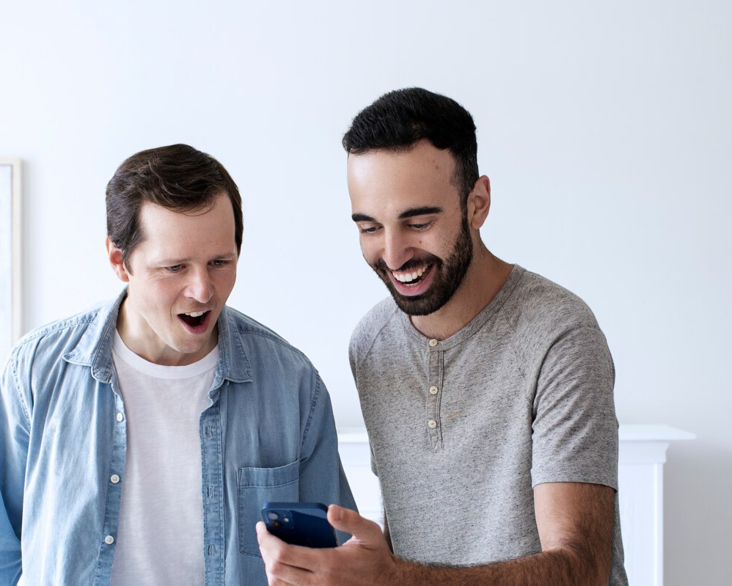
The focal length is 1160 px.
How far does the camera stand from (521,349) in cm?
150

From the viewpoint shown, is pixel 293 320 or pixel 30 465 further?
pixel 293 320

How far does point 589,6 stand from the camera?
10.5 feet

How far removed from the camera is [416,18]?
3.22 m

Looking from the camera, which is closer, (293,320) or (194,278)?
(194,278)

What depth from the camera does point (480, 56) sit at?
3.22 m

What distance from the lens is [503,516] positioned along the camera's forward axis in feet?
4.81

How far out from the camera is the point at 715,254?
322 cm

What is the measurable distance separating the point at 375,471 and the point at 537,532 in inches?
10.8

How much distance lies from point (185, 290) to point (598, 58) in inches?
79.3

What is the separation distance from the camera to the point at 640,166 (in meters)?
3.22

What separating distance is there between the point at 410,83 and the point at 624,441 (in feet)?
3.70

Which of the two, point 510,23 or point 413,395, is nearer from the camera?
point 413,395

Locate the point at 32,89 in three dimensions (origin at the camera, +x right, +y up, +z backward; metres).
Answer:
(-0.94, 0.57, -3.26)

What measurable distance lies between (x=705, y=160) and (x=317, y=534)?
7.38 ft

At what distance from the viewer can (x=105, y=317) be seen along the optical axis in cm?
164

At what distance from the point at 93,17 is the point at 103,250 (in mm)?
657

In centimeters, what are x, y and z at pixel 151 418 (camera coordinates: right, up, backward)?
(-29, -17, -161)

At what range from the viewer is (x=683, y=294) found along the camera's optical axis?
3.22 meters

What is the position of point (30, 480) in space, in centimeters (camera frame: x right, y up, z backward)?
(-46, -26, -162)

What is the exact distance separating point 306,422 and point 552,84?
6.01ft
